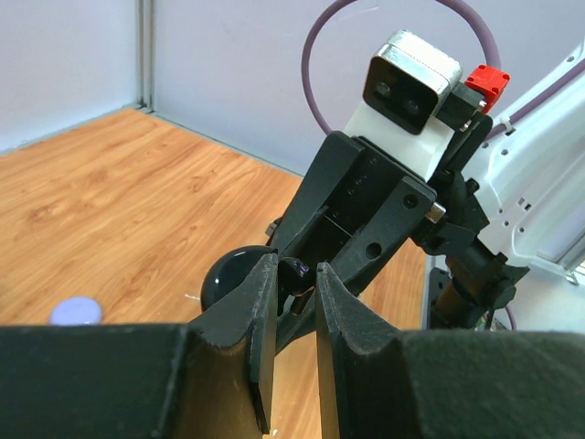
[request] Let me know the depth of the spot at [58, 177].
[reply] Depth: 56.5 centimeters.
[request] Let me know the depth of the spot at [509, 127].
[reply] Depth: 31.1 centimeters.
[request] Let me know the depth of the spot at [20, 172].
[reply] Depth: 55.2 centimeters.
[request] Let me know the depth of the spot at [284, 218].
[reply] Depth: 19.9 centimeters.
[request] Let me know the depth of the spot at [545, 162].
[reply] Depth: 32.1 centimeters.
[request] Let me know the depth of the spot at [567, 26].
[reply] Depth: 55.9 centimeters.
